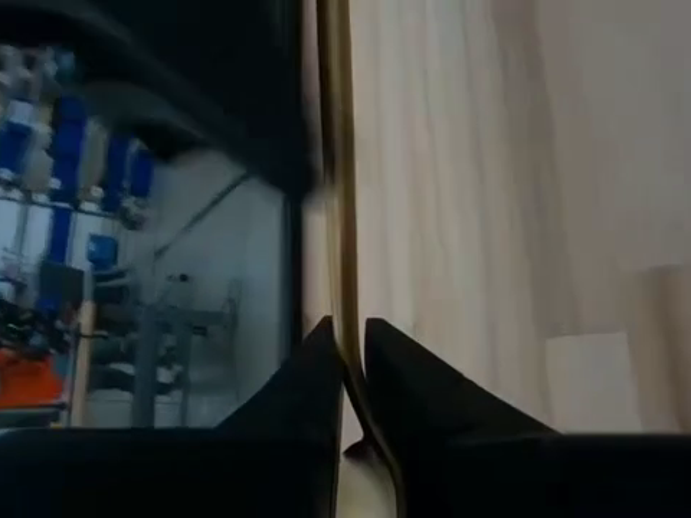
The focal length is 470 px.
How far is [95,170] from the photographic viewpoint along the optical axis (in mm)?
3806

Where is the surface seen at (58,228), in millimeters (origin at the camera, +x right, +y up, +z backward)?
(-2353, 254, -3673)

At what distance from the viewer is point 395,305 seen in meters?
0.356

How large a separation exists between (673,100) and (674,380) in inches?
4.92

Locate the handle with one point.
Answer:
(339, 216)

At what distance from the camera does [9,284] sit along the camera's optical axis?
340.2 cm

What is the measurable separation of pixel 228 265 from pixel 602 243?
2.851 meters

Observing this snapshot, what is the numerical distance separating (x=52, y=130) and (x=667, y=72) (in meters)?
4.446

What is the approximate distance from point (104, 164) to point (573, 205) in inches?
168.69

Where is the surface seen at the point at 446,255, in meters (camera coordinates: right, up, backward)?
(0.068, 0.002, -0.320)

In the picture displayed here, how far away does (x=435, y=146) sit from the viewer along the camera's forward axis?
0.345 meters

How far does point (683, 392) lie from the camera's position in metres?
0.200

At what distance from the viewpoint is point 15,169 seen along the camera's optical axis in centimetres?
359.0

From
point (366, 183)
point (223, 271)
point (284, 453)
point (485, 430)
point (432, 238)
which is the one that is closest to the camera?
point (284, 453)

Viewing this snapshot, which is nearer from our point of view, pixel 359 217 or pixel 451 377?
pixel 451 377

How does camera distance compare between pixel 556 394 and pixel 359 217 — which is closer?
pixel 556 394

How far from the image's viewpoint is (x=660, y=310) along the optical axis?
211mm

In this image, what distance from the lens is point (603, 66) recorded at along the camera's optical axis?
0.248m
